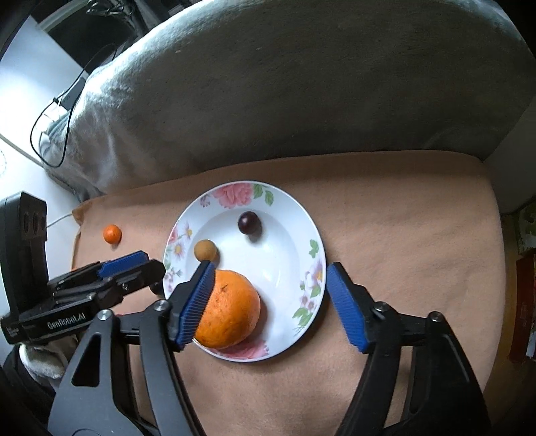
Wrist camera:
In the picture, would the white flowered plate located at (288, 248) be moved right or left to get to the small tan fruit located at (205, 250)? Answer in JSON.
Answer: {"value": "left"}
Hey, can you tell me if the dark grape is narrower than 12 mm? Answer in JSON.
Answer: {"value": false}
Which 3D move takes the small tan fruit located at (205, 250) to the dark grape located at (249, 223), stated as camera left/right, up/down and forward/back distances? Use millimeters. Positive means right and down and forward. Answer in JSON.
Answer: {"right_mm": 48, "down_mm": -30, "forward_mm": -7}
